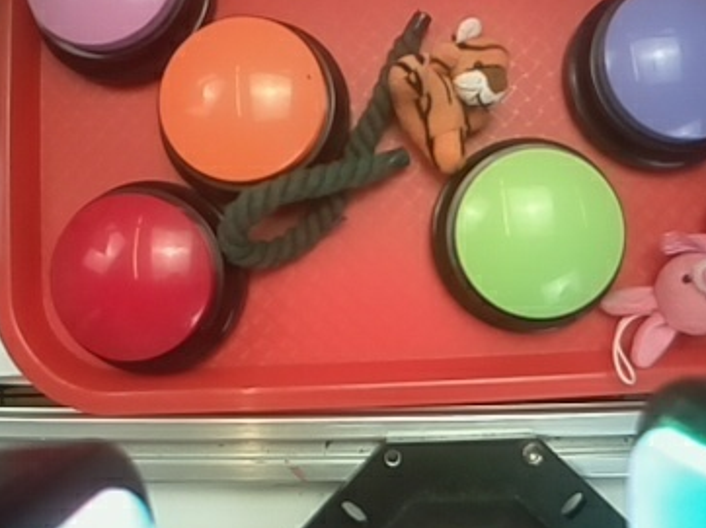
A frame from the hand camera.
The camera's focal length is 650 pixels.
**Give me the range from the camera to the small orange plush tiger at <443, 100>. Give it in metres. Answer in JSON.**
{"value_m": 0.271}

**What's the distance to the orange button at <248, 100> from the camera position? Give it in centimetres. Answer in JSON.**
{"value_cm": 27.1}

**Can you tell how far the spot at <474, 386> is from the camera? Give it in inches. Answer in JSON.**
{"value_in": 11.1}

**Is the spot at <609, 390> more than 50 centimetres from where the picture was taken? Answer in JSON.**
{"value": false}

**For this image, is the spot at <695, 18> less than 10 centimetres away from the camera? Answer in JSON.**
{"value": false}

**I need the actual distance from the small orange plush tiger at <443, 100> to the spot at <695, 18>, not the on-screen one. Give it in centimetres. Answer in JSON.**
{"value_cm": 11.4}

